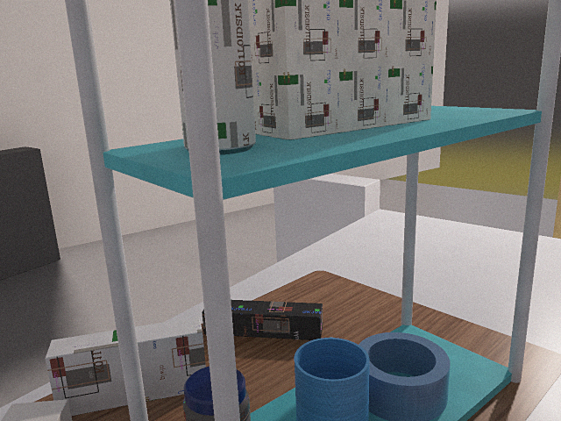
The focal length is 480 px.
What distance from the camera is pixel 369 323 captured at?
2.460 feet

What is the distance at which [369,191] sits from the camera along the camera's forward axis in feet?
7.527

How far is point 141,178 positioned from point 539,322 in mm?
662

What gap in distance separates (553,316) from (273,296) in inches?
17.43

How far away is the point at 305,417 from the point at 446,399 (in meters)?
0.171

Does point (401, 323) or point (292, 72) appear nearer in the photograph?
point (292, 72)

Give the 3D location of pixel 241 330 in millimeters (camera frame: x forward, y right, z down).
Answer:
(722, -58, 179)

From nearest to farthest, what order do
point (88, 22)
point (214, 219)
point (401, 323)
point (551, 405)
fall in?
point (214, 219)
point (88, 22)
point (551, 405)
point (401, 323)

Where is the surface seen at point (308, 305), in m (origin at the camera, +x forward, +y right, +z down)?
(0.730, 0.042, 0.143)

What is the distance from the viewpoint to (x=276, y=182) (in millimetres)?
293

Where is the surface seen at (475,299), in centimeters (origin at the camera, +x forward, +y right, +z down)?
(81.2, 32.5, 14.8)

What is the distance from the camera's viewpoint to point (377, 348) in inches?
23.37

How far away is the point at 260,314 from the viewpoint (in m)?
0.710

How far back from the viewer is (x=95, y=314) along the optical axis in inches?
105.21

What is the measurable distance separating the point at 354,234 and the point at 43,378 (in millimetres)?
1719

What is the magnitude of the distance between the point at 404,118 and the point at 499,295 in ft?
1.644

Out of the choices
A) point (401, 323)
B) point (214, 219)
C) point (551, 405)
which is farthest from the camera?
point (401, 323)

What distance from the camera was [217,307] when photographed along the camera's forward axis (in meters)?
0.274

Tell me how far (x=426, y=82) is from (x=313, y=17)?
14.5 cm

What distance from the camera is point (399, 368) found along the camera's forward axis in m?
0.609

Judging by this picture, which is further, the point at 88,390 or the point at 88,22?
the point at 88,390

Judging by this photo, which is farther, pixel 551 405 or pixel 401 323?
pixel 401 323

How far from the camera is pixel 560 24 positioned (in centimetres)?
48.2
